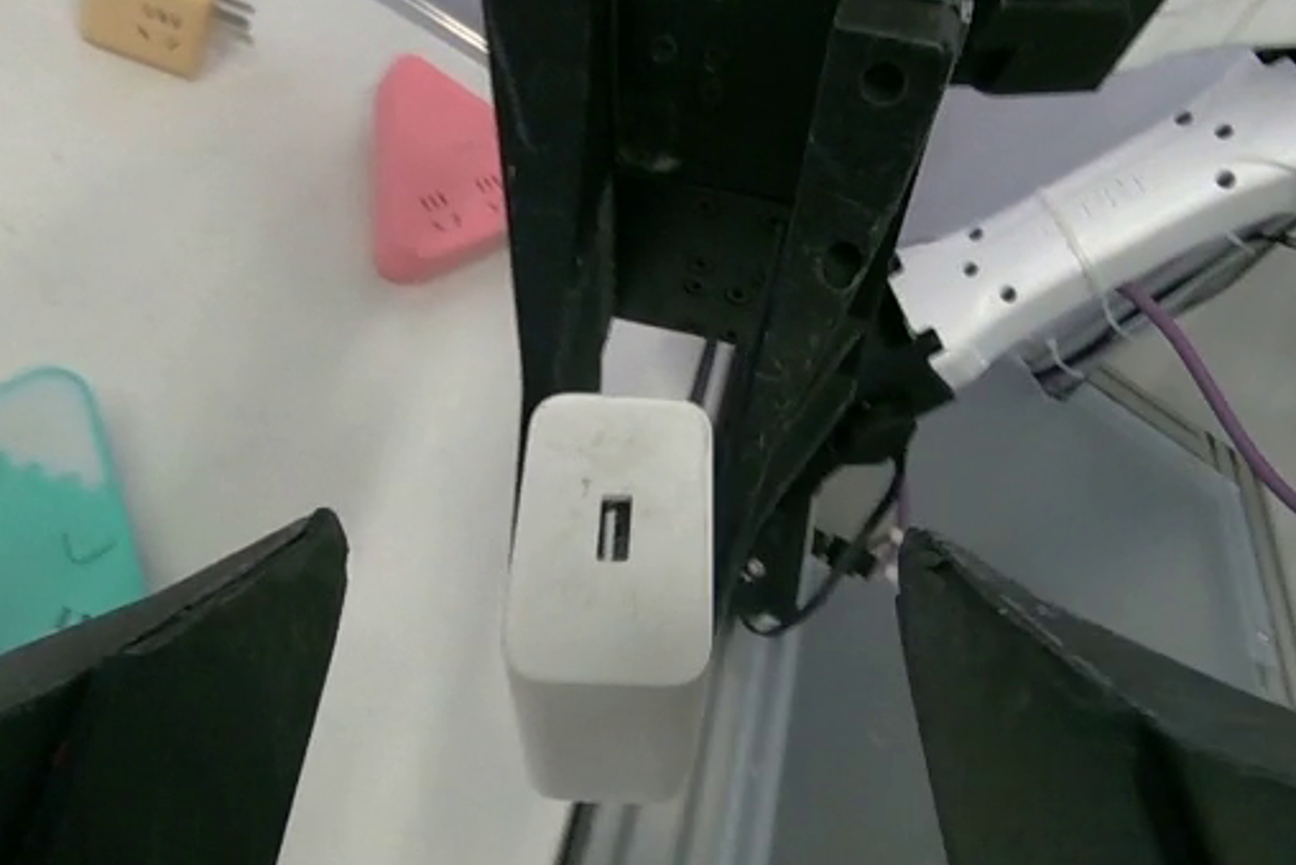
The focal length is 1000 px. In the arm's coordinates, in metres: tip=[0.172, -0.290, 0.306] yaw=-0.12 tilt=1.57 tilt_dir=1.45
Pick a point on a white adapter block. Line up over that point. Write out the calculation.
White adapter block: pixel (608, 600)
Going straight down, the gripper lands at: (594, 573)
Error right in the image ≈ 0.003 m
Error up in the image ≈ -0.005 m
Image right, in the arm's axes = (cos(yaw), sin(yaw)) = (cos(-0.12), sin(-0.12)) = (0.993, -0.120)
Image up, in the arm's axes = (-sin(yaw), cos(yaw)) = (0.120, 0.993)
Move = error right × image right + error up × image up = 0.003 × (0.993, -0.120) + (-0.005) × (0.120, 0.993) = (0.002, -0.005) m
Target = tip + move = (0.172, -0.290) + (0.002, -0.005) = (0.174, -0.295) m
Length of the move = √(0.002² + (-0.005)²) = 0.005 m
Lined up to begin with (within 0.02 m)? 0.005 < 0.02, so yes
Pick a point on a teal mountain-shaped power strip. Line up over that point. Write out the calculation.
Teal mountain-shaped power strip: pixel (31, 554)
Going straight down, the gripper lands at: (594, 573)
Error right in the image ≈ -0.110 m
Error up in the image ≈ 0.101 m
Image right, in the arm's axes = (cos(yaw), sin(yaw)) = (cos(-0.12), sin(-0.12)) = (0.993, -0.120)
Image up, in the arm's axes = (-sin(yaw), cos(yaw)) = (0.120, 0.993)
Move = error right × image right + error up × image up = -0.110 × (0.993, -0.120) + 0.101 × (0.120, 0.993) = (-0.097, 0.113) m
Target = tip + move = (0.172, -0.290) + (-0.097, 0.113) = (0.075, -0.177) m
Length of the move = √((-0.097)² + 0.113²) = 0.149 m
Lined up to begin with (within 0.02 m)? 0.149 ≥ 0.02, so no
